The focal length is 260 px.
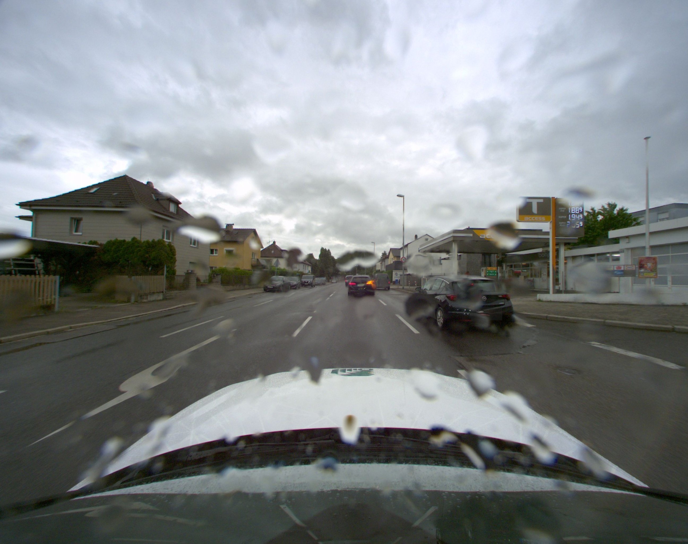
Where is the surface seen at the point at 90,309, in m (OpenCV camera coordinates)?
(-10.18, 1.49, 10.15)

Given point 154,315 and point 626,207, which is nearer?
point 154,315

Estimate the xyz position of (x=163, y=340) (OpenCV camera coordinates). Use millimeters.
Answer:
(-4374, 1636, 6088)

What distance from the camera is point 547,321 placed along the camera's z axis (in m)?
7.36

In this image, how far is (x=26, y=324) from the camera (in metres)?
7.17

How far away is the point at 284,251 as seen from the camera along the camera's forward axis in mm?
66473

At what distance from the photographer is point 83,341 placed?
19.4 feet

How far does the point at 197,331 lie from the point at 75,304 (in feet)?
29.8

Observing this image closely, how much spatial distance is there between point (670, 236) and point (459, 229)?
1167 centimetres

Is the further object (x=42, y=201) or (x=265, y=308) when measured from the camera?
(x=42, y=201)

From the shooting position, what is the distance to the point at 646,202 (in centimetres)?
1004

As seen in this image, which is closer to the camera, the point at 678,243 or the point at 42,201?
the point at 678,243

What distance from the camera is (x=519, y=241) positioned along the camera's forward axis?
23517 millimetres

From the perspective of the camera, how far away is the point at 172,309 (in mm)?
11239

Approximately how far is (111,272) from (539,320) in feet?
65.1

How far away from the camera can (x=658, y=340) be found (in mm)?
5169

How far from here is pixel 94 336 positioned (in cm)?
637

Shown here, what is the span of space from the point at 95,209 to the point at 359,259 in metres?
20.0

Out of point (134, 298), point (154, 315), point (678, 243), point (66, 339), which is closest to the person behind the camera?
point (66, 339)

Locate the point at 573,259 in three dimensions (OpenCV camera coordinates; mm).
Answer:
(19339, -912, 22140)

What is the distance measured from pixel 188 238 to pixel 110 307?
54.4ft

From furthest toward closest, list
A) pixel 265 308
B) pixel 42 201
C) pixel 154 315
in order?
pixel 42 201
pixel 265 308
pixel 154 315

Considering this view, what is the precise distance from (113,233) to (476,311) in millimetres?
25134
